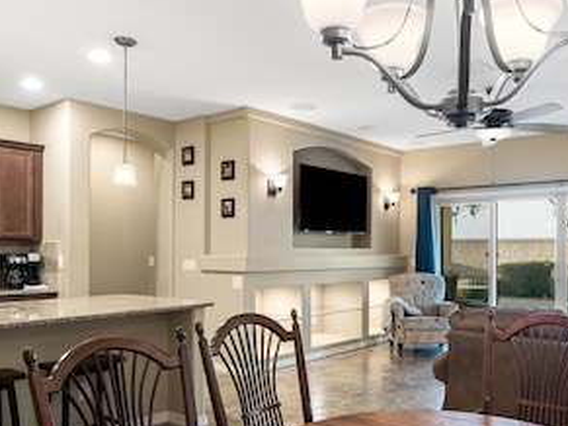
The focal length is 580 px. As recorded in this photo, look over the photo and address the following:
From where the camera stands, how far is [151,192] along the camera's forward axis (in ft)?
24.0

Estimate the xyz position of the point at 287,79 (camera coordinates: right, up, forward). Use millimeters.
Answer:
(55, 1107, 4913)

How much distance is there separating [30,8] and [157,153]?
10.5ft

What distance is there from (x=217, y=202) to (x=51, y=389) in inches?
190

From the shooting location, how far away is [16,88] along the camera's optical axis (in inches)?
214

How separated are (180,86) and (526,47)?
3512mm

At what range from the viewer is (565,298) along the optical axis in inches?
260

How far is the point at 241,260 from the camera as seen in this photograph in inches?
229

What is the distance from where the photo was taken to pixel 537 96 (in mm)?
5194

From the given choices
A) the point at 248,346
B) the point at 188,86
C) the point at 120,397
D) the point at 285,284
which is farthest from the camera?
the point at 285,284

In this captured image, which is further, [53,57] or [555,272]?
[555,272]

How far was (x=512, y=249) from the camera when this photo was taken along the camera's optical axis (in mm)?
7143

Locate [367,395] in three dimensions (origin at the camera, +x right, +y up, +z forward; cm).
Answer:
(74, -159, 487)

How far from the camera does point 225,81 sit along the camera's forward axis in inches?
198

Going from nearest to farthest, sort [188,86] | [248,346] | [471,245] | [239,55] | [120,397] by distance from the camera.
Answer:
[120,397]
[248,346]
[239,55]
[188,86]
[471,245]

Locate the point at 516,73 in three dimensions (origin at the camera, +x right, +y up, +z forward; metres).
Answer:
(0.98, 0.58, 2.37)

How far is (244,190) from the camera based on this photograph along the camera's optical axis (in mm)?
5904

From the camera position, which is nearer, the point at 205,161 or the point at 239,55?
the point at 239,55

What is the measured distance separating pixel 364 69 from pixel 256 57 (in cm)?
85

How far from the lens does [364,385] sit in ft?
17.1

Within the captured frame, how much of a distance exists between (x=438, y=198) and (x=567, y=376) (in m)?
5.78

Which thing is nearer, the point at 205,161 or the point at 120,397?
the point at 120,397

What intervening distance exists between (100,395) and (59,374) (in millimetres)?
175
